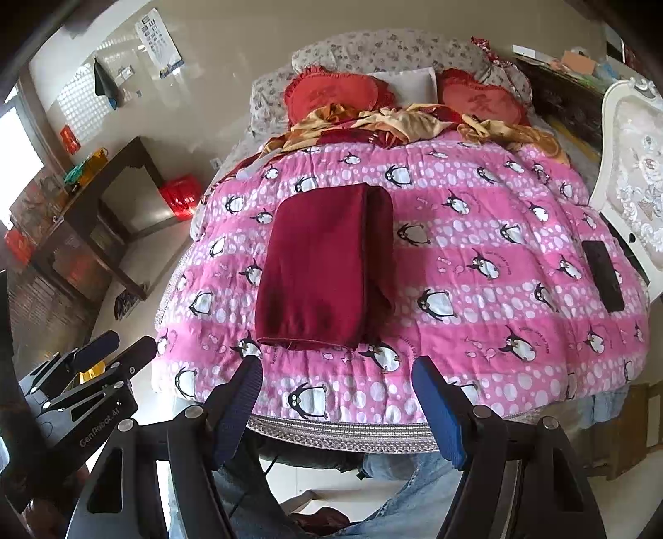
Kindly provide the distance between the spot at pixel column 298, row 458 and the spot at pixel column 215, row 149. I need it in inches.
Approximately 66.2 inches
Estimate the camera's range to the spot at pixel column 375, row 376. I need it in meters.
Approximately 0.305 meters
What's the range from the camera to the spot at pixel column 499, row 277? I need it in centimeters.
Approximately 33.1 centimeters
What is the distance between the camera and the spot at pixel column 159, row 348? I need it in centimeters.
Approximately 37.4 centimeters
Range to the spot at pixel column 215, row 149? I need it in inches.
Approximately 51.9 inches
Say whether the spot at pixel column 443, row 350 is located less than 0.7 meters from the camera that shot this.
Yes
